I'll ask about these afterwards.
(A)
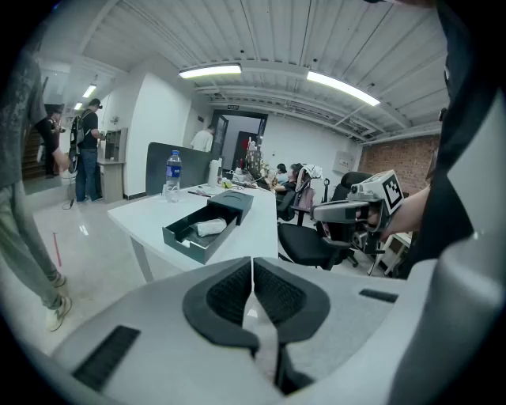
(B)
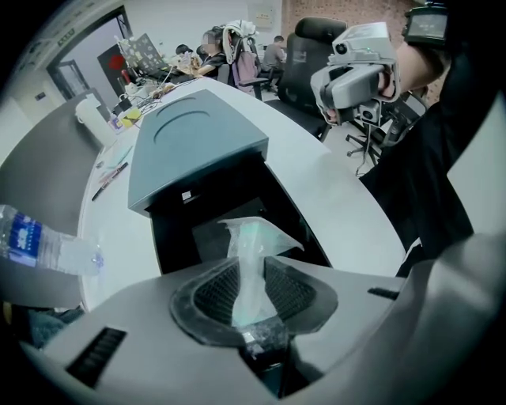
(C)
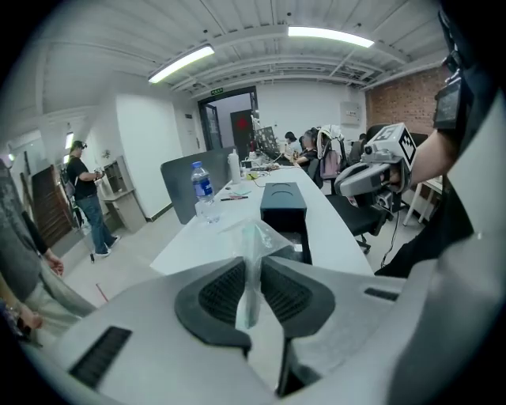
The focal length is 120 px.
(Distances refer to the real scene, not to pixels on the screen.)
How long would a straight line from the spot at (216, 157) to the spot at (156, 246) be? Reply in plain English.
The spot at (156, 246) lies at a distance from the spot at (216, 157) of about 166.0 centimeters.
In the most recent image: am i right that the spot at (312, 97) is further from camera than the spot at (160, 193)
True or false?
true
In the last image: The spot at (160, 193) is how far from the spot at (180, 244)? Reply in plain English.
The direct distance between the spot at (180, 244) and the spot at (160, 193) works out to 249.1 centimeters.
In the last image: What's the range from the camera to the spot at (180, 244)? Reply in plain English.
In camera coordinates, the spot at (180, 244) has a depth of 35.5 centimeters.
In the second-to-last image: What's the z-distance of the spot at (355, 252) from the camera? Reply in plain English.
By my estimate, the spot at (355, 252) is 12.1 centimeters from the camera.
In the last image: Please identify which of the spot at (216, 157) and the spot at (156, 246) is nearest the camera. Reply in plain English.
Of the spot at (216, 157) and the spot at (156, 246), nearest the camera position is the spot at (216, 157).
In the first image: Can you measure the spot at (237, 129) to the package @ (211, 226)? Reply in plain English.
The package @ (211, 226) lies at a distance from the spot at (237, 129) of about 425.4 centimeters.
